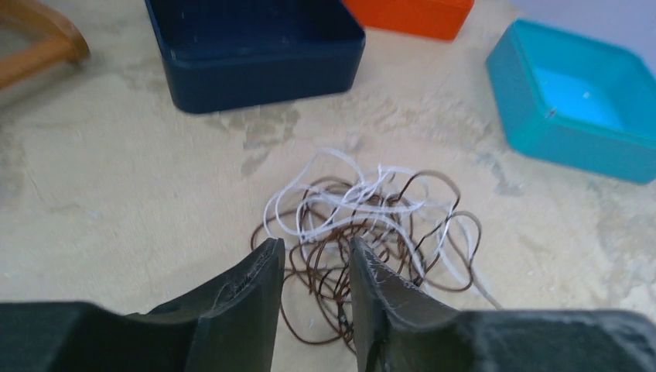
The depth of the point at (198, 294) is 8.2cm.
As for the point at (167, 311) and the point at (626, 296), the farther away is the point at (626, 296).
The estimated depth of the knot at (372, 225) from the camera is 26.9cm.
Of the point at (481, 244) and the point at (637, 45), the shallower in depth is the point at (481, 244).
